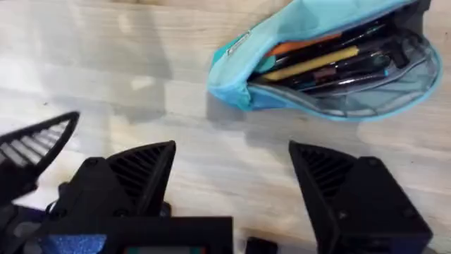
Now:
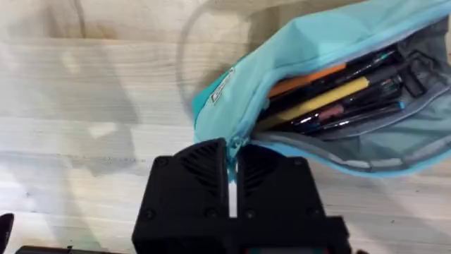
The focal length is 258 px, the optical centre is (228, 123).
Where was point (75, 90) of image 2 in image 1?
[125, 47]
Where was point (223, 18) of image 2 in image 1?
out of view
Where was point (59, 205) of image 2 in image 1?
[99, 147]
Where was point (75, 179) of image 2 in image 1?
[115, 125]
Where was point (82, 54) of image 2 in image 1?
[134, 17]
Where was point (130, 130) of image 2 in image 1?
[164, 85]
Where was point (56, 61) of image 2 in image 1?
[113, 21]
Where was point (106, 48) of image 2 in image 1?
[153, 13]
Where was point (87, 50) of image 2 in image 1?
[138, 14]
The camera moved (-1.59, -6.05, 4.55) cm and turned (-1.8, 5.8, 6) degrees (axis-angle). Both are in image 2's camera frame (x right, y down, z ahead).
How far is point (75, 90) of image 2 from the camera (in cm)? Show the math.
Same point in image 1: (125, 47)
Lens distortion: small
With the camera's turn undone = (125, 47) rotated by (1.8, -5.8, -6) degrees = (84, 47)
Disparity in y = 47 − 90 = -43 px
Pixels from centre = 47 − 123 = -76 px
Depth = (focal length × move down − pixels from centre × move ahead) / disparity = (258 × (-6.05) − (-76) × 4.55) / (-43) = (-1560.9 − (-345.8)) / (-43) = -1215.1 / (-43) = 28.3 cm
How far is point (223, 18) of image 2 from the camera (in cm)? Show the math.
Same point in image 1: out of view, so can't triangulate
Depth by eye ≈ 25.0 cm
